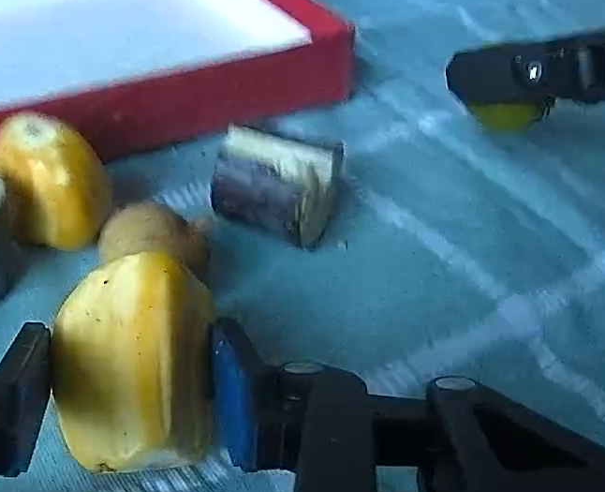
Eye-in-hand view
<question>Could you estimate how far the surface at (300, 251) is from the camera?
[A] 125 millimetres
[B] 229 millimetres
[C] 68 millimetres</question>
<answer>B</answer>
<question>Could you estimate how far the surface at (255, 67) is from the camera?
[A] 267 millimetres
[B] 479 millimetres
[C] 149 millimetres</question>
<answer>A</answer>
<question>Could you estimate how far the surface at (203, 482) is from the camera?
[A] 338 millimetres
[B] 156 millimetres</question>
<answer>B</answer>
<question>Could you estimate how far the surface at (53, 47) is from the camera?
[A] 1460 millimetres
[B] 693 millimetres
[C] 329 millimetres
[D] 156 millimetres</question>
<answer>C</answer>
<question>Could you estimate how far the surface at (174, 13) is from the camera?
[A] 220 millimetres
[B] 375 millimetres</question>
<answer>B</answer>
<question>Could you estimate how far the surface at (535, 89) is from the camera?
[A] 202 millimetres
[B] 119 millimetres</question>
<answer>A</answer>
